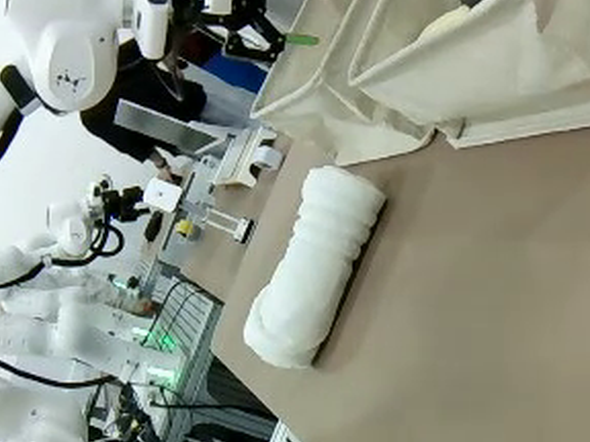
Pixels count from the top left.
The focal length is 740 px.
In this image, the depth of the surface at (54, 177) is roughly 4512 mm.
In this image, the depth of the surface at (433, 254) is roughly 629 mm.
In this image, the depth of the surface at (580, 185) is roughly 471 mm.
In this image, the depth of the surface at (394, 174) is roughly 790 mm.
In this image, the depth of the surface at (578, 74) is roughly 421 mm.
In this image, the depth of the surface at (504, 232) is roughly 536 mm.
